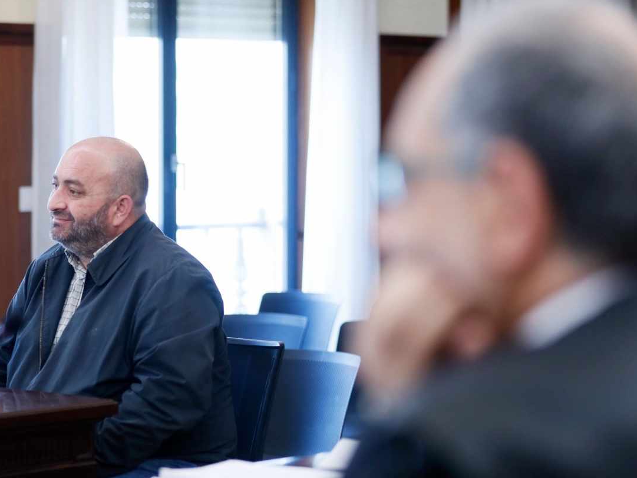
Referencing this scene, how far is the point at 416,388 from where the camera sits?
4.13ft

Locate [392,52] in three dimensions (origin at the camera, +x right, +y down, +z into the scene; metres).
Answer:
(0.49, -1.24, 13.97)

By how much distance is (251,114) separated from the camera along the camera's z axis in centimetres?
1345

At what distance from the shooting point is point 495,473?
110 cm

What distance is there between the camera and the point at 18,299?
19.6 ft

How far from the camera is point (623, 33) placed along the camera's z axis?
124 centimetres

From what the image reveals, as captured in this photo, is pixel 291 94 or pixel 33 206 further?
pixel 291 94

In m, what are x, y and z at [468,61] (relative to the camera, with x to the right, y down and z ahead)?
(0.09, -0.11, 1.28)

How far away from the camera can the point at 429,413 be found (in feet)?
3.80

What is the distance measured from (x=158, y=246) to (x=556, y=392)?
4502 millimetres

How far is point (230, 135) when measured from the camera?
13.3 m

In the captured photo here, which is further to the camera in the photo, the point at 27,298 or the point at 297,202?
the point at 297,202

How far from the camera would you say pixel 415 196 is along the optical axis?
1.33 m

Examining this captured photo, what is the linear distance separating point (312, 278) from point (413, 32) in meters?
1.97

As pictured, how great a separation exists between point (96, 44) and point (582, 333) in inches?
411

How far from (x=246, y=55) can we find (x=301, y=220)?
1.17 m

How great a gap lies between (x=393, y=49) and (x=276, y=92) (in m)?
0.91

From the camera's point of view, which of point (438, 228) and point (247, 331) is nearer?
point (438, 228)

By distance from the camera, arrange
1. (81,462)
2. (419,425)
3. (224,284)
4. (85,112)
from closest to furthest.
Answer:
1. (419,425)
2. (81,462)
3. (85,112)
4. (224,284)

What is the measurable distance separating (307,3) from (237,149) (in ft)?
3.39

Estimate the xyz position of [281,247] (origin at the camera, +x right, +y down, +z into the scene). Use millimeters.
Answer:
(-238, 54, 13722)

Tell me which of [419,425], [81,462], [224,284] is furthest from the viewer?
[224,284]

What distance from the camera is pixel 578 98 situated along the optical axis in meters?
1.21
